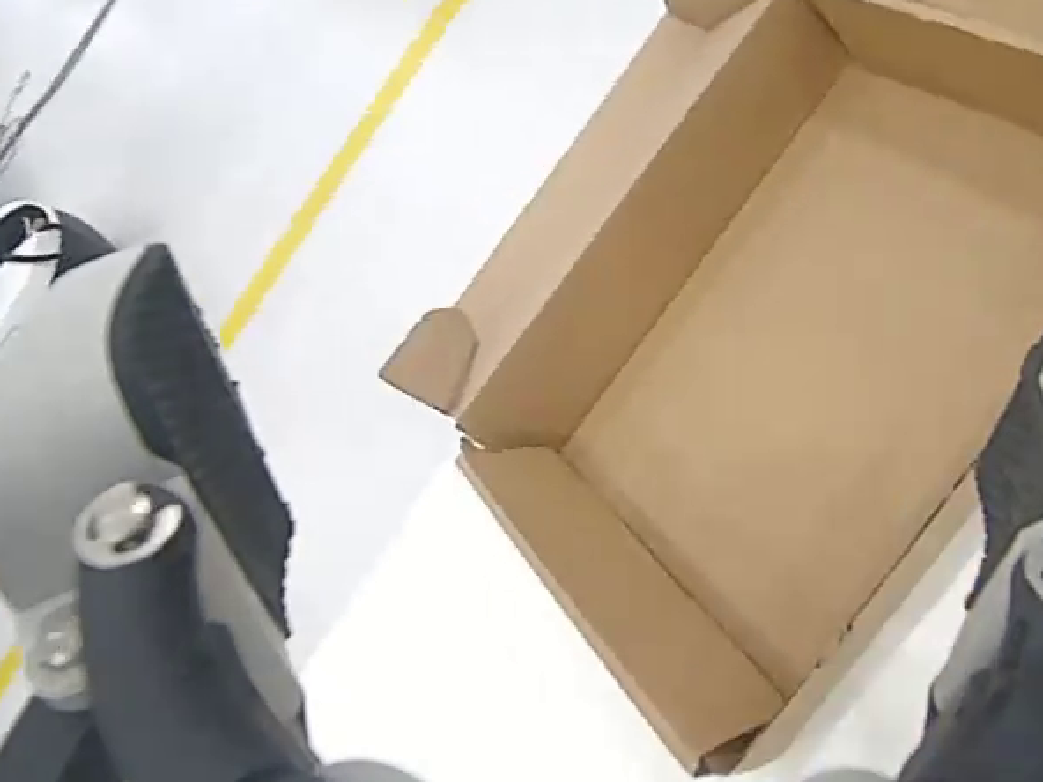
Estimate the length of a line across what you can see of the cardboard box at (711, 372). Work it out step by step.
Real size ≈ 32.4 cm
Edge pixels: (550, 587), (977, 20)
Size in pixels = √((977 − 550)² + (587 − 20)²) = 710 px
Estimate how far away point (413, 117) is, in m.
1.961
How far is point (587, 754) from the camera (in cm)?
43.3
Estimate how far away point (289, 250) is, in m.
2.066
